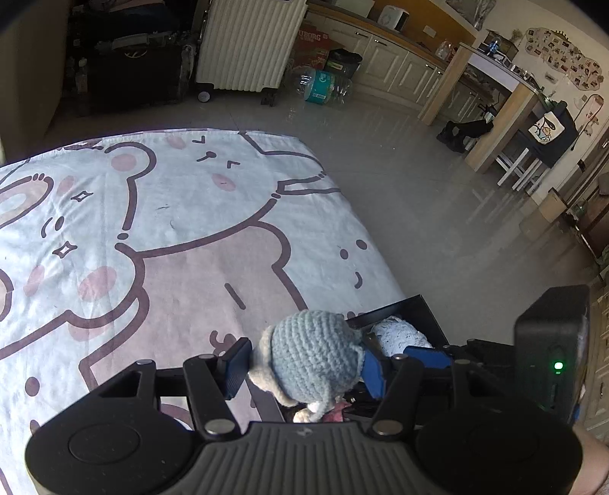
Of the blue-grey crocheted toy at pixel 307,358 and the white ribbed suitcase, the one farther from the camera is the white ribbed suitcase.
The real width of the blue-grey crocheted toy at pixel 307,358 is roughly five centimetres.
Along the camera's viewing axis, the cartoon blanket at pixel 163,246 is thirty-one centimetres out.
